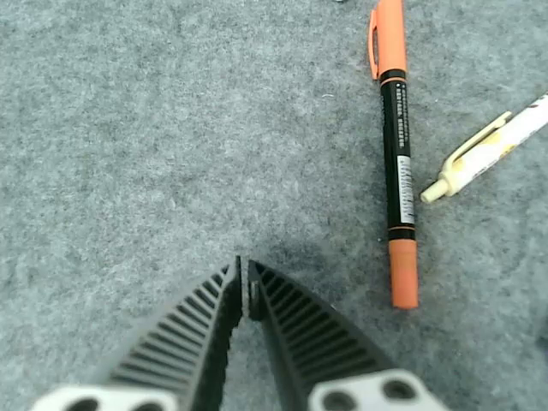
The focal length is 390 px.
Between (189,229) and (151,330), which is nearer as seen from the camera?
(151,330)

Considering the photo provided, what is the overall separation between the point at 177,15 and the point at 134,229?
10.5 cm

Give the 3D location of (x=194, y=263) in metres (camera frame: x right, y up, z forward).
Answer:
(-0.031, -0.023, 0.155)

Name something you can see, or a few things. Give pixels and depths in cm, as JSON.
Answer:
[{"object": "orange marker", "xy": [396, 154], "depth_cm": 15.8}]

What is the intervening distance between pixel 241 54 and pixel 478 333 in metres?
0.156

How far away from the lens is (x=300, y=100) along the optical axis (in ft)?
0.576

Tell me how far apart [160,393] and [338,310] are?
0.092 m

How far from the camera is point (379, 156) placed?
0.554ft

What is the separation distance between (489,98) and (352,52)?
2.59 inches

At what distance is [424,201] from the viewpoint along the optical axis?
0.163 meters

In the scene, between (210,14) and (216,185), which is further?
(210,14)

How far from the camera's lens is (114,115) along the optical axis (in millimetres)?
171

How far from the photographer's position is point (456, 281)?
0.507 ft

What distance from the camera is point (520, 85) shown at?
0.179m

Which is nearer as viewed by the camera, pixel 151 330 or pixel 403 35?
pixel 151 330

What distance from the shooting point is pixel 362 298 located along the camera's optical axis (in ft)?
0.501

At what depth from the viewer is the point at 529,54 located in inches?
7.26

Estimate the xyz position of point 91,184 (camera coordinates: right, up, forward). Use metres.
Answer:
(-0.076, 0.009, 0.163)
